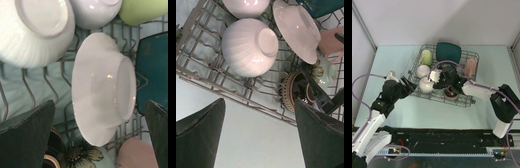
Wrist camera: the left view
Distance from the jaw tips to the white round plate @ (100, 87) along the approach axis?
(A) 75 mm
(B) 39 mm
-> (B)
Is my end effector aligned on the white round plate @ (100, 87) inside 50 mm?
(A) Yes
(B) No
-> (A)
